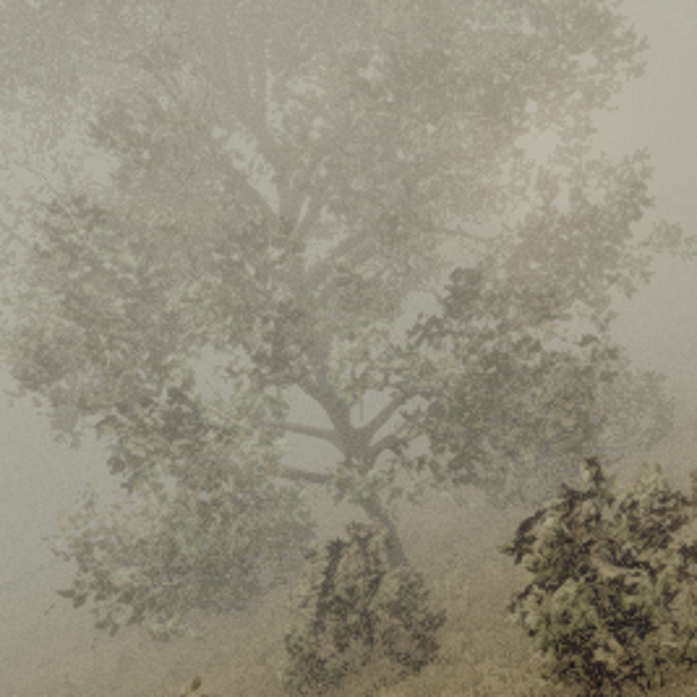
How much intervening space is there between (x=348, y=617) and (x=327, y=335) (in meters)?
8.42

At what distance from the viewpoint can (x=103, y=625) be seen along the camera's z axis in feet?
52.9

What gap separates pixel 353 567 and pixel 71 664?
11.5m

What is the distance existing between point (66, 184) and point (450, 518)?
44.0 feet

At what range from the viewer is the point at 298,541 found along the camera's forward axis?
907 inches

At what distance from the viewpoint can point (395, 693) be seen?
11.6 meters

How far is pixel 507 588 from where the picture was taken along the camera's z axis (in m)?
15.3

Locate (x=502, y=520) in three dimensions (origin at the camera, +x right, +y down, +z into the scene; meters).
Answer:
(4.18, 4.74, 21.88)

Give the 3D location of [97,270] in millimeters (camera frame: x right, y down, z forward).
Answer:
(-4572, -1234, 16374)

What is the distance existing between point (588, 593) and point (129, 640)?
53.8 feet

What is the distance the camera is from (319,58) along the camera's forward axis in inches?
720

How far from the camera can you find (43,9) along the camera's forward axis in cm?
1608

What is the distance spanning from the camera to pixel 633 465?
22835mm

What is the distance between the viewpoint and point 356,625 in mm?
14815
